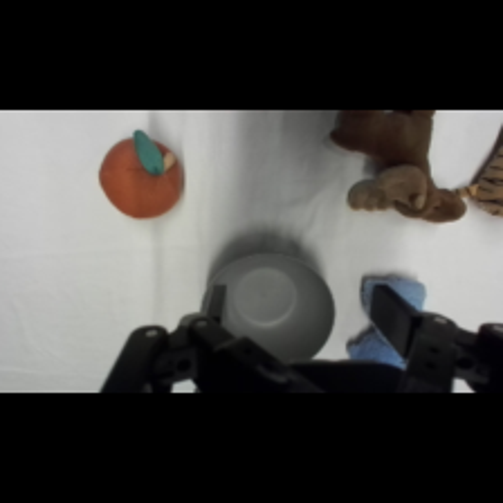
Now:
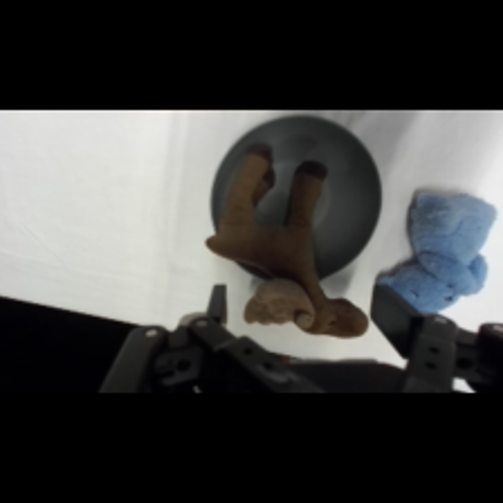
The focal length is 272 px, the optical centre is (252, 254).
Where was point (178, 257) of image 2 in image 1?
hidden
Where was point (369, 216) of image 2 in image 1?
[328, 311]
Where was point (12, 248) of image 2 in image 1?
[30, 368]
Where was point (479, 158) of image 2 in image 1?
[405, 246]
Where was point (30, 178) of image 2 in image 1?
[40, 311]
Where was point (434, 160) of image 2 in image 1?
[372, 252]
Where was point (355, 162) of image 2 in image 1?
[309, 274]
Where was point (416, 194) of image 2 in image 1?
[363, 280]
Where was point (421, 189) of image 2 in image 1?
[366, 276]
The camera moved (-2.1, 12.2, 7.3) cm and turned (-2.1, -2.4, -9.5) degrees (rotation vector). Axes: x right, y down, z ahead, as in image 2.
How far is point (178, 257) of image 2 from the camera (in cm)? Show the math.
In image 1: hidden, so can't triangulate
Estimated depth ≈ 38.4 cm
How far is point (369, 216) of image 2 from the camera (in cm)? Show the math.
In image 1: (328, 311)
Lens distortion: small
Without the rotation = (328, 311) rotated by (2.1, 2.4, 9.5) degrees = (330, 314)
Parallax in y = 314 - 216 = 98 px
Pixels from centre = 314 - 254 = 60 px
Depth = (focal length × move down - pixels from centre × move ahead) / parallax = (272 × 12.2 - 60 × 7.3) / 98 = (3318.4 - 438) / 98 = 2880.4 / 98 = 29.4 cm
